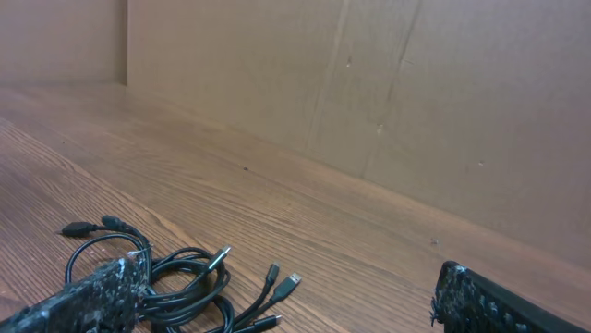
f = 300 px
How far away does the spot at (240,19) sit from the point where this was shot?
around 0.711m
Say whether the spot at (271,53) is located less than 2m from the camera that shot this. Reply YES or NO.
YES
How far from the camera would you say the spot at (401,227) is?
around 0.499m
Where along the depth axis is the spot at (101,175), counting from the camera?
around 0.474m
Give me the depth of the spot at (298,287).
around 0.341m
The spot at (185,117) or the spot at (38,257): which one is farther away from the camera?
the spot at (185,117)
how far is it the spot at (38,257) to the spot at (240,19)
around 0.613m
